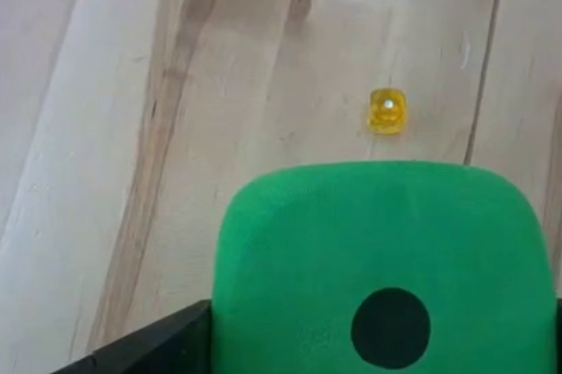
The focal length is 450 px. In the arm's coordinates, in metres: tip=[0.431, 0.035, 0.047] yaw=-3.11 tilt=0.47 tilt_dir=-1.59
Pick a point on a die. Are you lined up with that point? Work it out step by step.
Die: pixel (382, 329)
Where the gripper would land: (384, 315)
Gap right in the picture ≈ -0.002 m
Gap up in the picture ≈ -0.002 m
Picture right, in the arm's axes = (cos(yaw), sin(yaw)) = (cos(-3.11), sin(-3.11)) = (-1.000, -0.032)
Picture up, in the arm's axes = (-sin(yaw), cos(yaw)) = (0.032, -1.000)
Move = gap right × picture right + gap up × picture up = -0.002 × (-1.000, -0.032) + (-0.002) × (0.032, -1.000) = (0.002, 0.002) m
New position = tip + move = (0.431, 0.035) + (0.002, 0.002) = (0.433, 0.037) m
Length of the move = √(0.002² + 0.002²) = 0.003 m
Lined up (within 0.02 m)? 0.003 < 0.02, so yes
